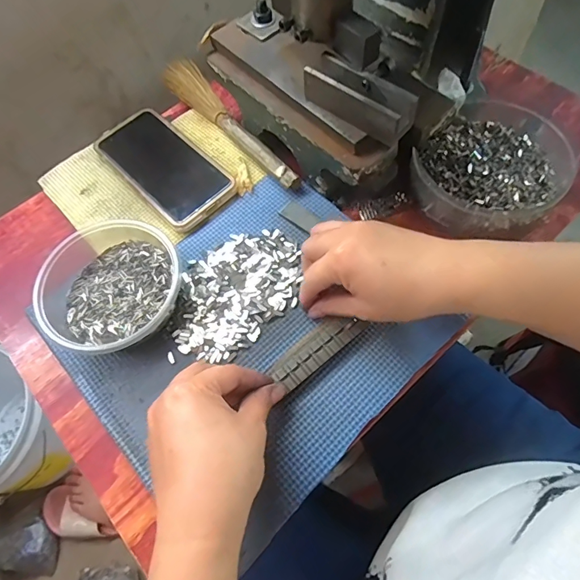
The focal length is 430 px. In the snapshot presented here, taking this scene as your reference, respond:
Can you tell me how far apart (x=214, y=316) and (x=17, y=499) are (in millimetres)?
814

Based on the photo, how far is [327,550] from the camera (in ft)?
1.367

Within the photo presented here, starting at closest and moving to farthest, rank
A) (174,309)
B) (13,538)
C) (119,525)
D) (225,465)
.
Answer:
(225,465)
(119,525)
(174,309)
(13,538)

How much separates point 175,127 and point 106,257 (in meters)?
0.171

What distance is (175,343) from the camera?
0.355 m

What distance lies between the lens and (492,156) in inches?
15.72

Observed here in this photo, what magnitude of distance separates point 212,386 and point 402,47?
13.71 inches

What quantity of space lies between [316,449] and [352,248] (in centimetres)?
15.3

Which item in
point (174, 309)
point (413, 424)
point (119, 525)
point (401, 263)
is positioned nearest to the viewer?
point (401, 263)

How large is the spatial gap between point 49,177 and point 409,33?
388 mm

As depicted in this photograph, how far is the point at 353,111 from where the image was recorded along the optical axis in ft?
1.091

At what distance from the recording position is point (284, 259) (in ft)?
1.245

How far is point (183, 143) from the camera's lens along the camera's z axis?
440 mm

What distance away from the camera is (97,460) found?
1.091 ft

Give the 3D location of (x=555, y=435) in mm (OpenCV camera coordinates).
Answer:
(262, 144, 420)

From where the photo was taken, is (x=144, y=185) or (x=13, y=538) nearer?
(x=144, y=185)

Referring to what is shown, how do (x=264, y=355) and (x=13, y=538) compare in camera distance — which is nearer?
(x=264, y=355)

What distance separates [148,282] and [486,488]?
0.334 metres

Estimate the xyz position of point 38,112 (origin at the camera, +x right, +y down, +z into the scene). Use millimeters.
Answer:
(-331, -235, 561)

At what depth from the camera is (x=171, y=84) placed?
488mm

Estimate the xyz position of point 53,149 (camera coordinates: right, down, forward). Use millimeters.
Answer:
(-336, -199, 604)

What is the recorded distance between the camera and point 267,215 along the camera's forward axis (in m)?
0.407

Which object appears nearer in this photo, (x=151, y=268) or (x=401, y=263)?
(x=401, y=263)
